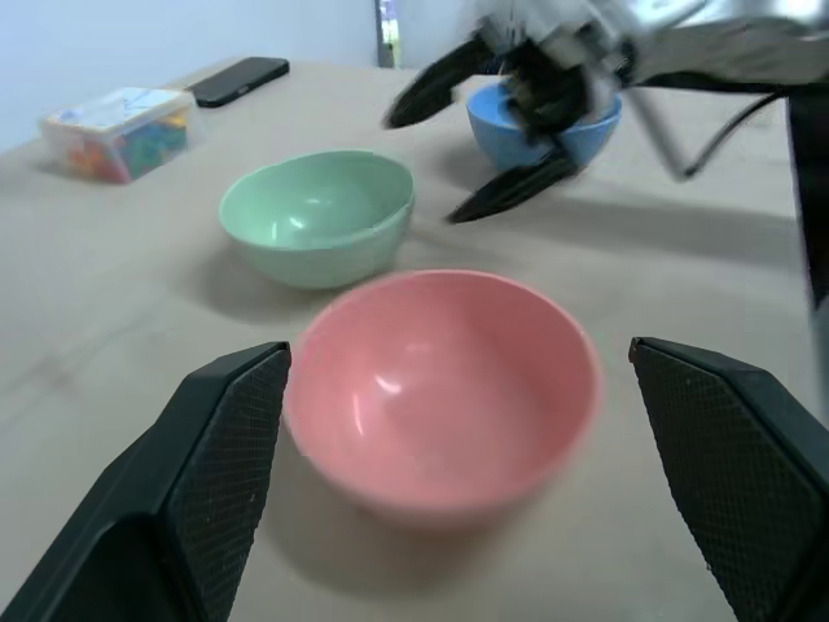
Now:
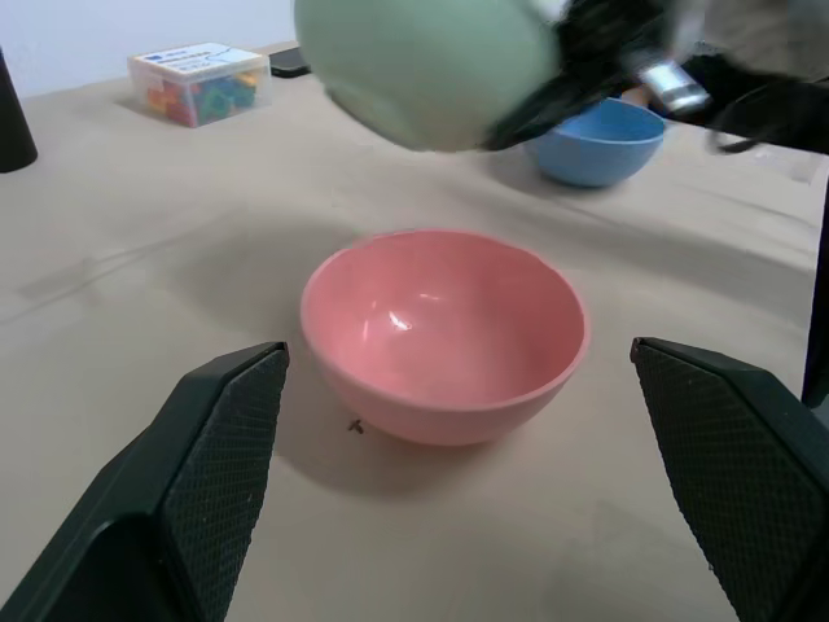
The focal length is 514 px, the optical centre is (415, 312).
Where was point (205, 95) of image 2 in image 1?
[132, 147]
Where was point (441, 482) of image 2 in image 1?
[471, 566]
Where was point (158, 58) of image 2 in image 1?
[73, 116]
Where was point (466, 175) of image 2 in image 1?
[426, 186]
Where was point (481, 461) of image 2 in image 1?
[509, 530]
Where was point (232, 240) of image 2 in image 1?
[190, 311]
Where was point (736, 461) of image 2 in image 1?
on the gripper
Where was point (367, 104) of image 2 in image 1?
moved
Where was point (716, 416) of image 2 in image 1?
on the gripper
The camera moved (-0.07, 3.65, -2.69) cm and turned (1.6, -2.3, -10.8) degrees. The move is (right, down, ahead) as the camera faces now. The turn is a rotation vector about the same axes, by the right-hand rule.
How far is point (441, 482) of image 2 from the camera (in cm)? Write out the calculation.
Same point in image 1: (471, 566)
Lens distortion: small
Corrected for the turn = (471, 566) rotated by (-1.6, 2.3, 10.8) degrees = (442, 593)
Disparity in y = 593 - 482 = 111 px
Pixels from centre = 593 - 312 = 281 px
Depth = (focal length * move down - pixels from centre * move ahead) / disparity = (514 * 3.65 - 281 * (-2.69)) / 111 = (1876.1 - (-755.89)) / 111 = 2631.99 / 111 = 23.7 cm
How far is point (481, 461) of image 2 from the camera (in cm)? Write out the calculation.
Same point in image 1: (509, 530)
Lens distortion: small
Corrected for the turn = (509, 530) rotated by (-1.6, 2.3, 10.8) degrees = (487, 565)
Disparity in y = 565 - 461 = 104 px
Pixels from centre = 565 - 312 = 253 px
Depth = (focal length * move down - pixels from centre * move ahead) / disparity = (514 * 3.65 - 253 * (-2.69)) / 104 = (1876.1 - (-680.57)) / 104 = 2556.67 / 104 = 24.6 cm
